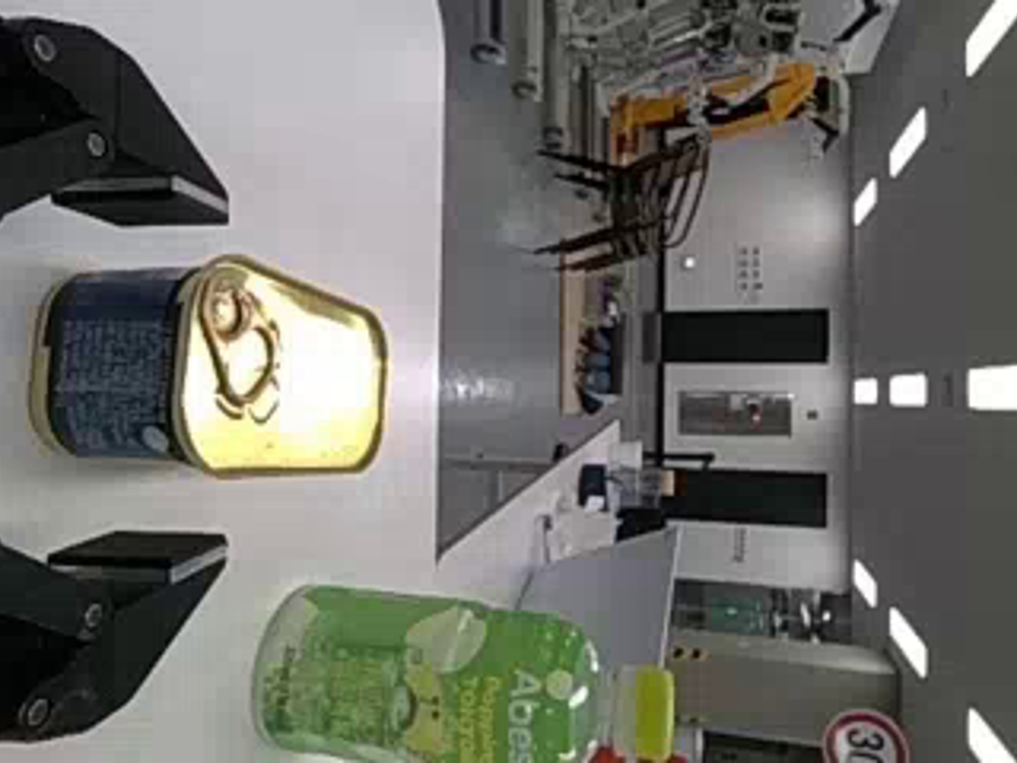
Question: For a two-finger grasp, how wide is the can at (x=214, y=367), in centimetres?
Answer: Around 5 cm across.

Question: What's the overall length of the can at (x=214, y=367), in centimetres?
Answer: 10 cm or so.

